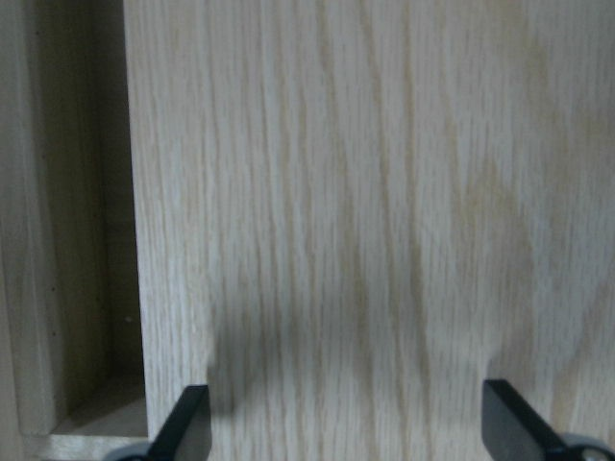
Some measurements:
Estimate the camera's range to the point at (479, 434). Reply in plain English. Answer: In this image, the depth of the point at (479, 434) is roughly 15.9 cm.
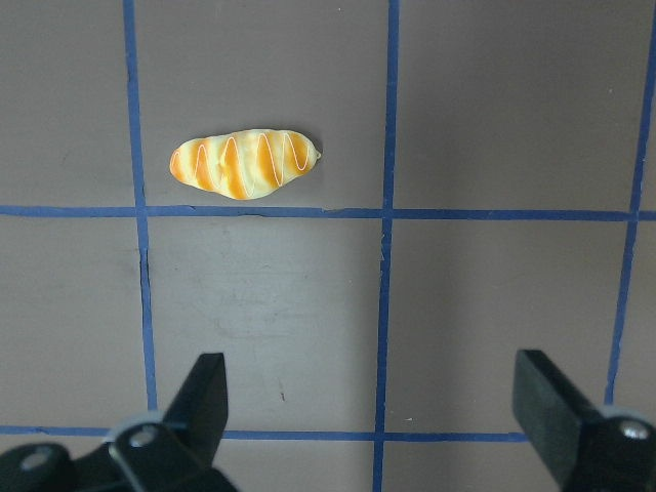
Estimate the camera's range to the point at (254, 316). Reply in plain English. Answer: In this image, the depth of the point at (254, 316) is roughly 49.0 cm.
